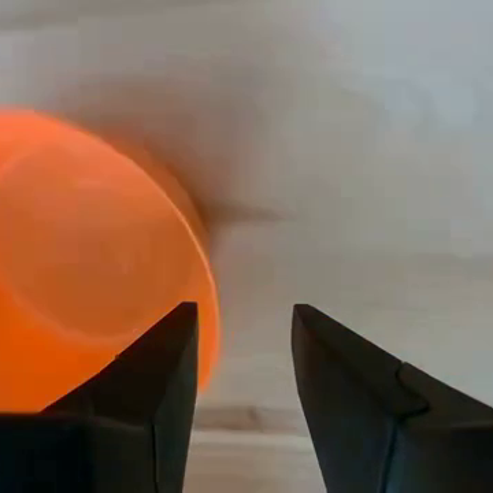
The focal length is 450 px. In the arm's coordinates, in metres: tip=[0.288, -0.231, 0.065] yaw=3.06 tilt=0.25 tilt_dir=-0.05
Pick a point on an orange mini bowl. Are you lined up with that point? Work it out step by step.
Orange mini bowl: at (32, 247)
Where the gripper would land: (282, 242)
Error right in the picture ≈ -0.101 m
Error up in the picture ≈ -0.005 m
Picture right, in the arm's axes = (cos(yaw), sin(yaw)) = (cos(3.06), sin(3.06)) = (-0.997, 0.082)
Picture up, in the arm's axes = (-sin(yaw), cos(yaw)) = (-0.082, -0.997)
Move = error right · picture right + error up · picture up = -0.101 · (-0.997, 0.082) + (-0.005) · (-0.082, -0.997) = (0.101, -0.003) m
New position = tip + move = (0.288, -0.231) + (0.101, -0.003) = (0.389, -0.234) m
Length of the move = √(0.101² + (-0.003)²) = 0.101 m
Lined up (within 0.02 m)? 0.101 ≥ 0.02, so no
